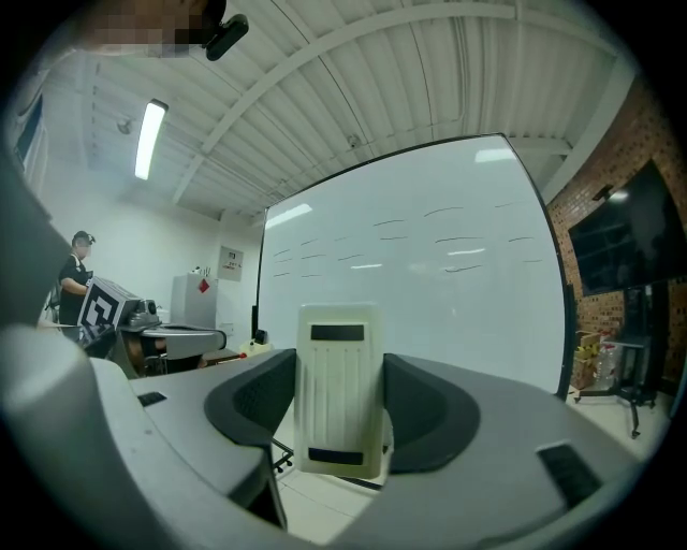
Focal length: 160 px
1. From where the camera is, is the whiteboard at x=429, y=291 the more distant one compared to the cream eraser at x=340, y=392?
Yes.
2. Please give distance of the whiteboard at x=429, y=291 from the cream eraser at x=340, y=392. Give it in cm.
Approx. 42.0 centimeters.
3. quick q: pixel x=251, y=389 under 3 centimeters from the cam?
No.
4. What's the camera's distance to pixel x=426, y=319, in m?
Approx. 0.413 meters.
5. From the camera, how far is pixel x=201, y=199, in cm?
Approx. 203.2 centimeters.
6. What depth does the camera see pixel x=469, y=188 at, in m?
Approx. 0.400 meters.
